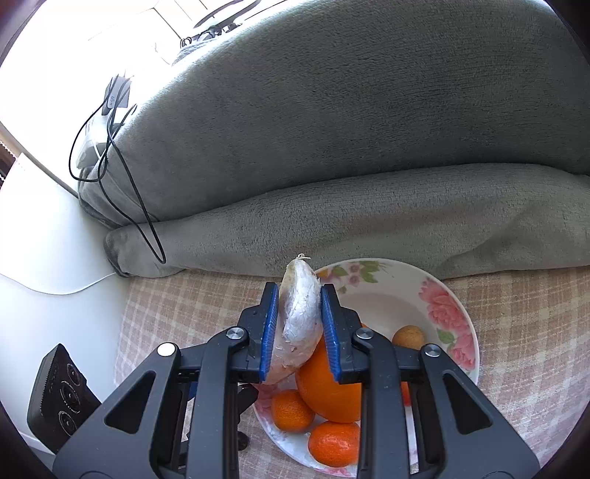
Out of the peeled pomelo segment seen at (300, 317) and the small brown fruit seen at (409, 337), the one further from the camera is the small brown fruit.
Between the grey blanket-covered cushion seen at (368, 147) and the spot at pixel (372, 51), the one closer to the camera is the spot at pixel (372, 51).
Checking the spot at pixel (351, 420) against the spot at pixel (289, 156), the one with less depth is the spot at pixel (351, 420).
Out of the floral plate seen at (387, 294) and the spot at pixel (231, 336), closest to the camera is the spot at pixel (231, 336).
